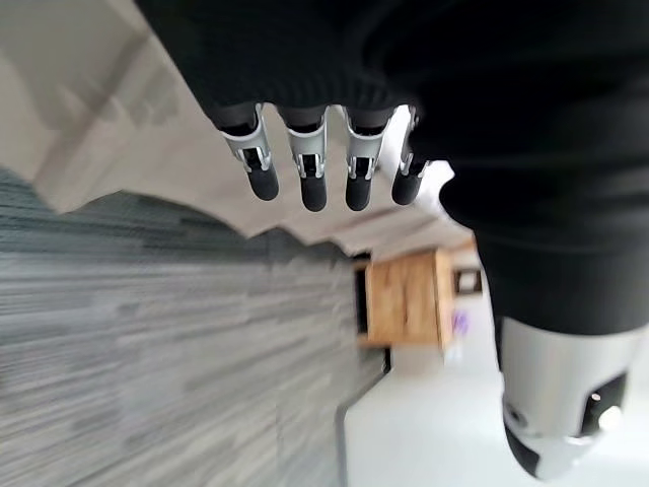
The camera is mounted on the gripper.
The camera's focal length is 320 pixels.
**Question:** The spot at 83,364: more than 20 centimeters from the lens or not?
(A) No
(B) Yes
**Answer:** B

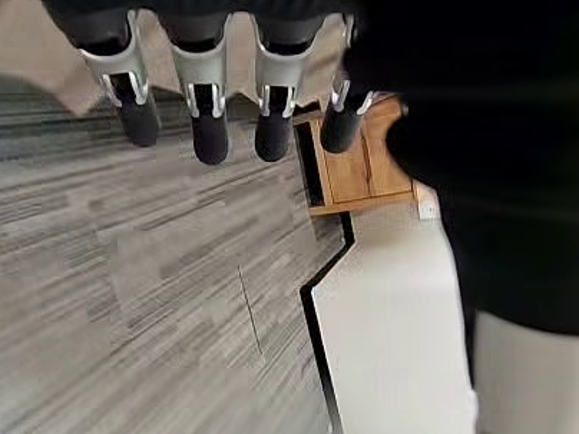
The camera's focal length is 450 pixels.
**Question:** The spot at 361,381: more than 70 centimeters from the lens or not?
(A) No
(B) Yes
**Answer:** B

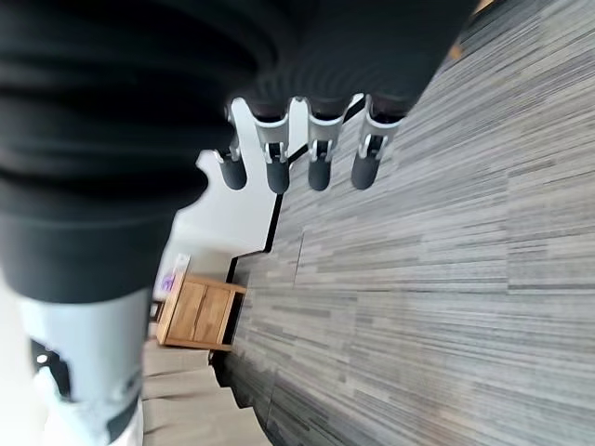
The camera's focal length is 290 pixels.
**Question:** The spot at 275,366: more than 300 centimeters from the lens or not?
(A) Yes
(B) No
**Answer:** B

